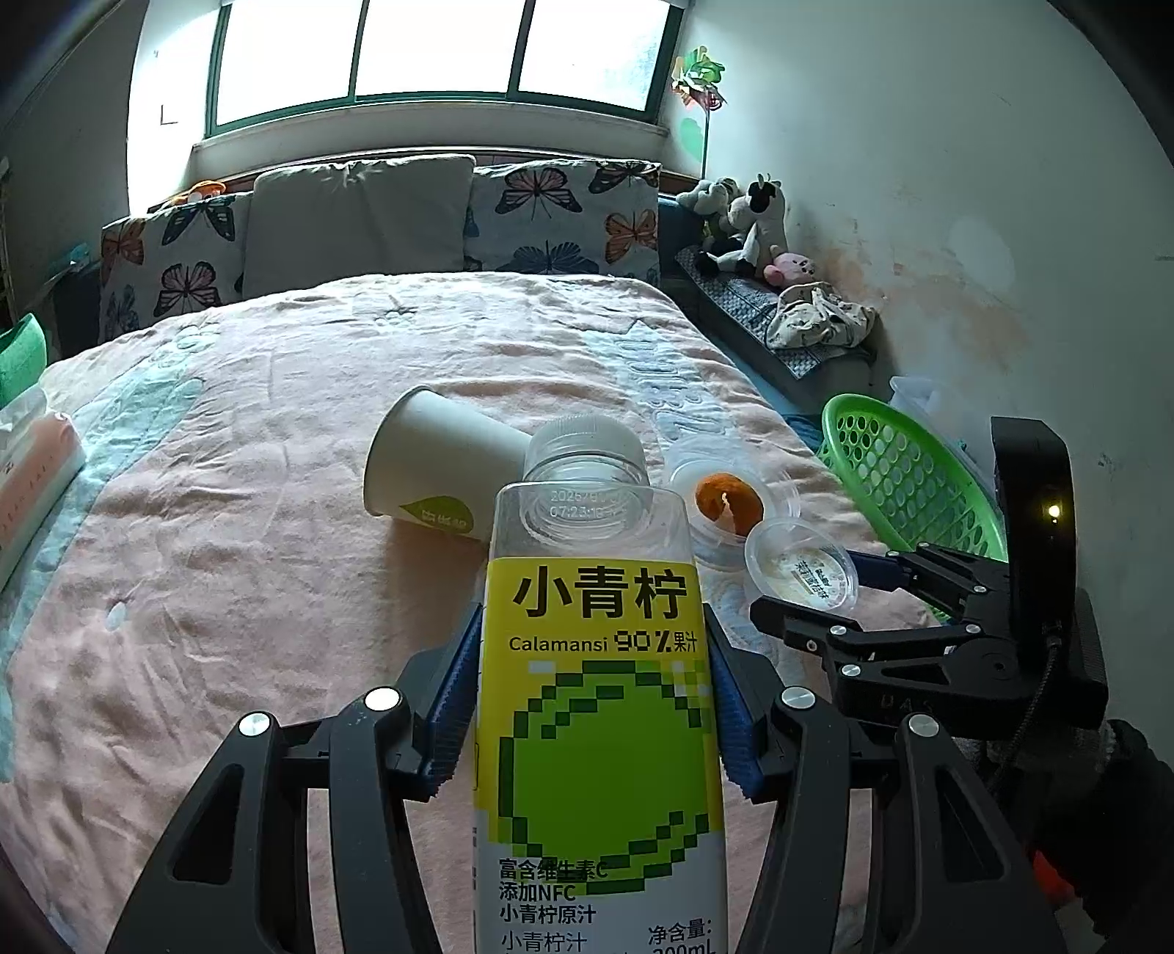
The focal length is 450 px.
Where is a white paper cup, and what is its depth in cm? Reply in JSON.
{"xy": [438, 461], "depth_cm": 19.2}
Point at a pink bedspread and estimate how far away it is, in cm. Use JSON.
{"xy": [230, 577], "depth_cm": 18.2}
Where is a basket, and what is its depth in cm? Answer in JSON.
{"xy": [915, 492], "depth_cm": 45.2}
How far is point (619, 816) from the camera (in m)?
0.070
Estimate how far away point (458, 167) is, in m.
0.861
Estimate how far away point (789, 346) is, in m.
0.969
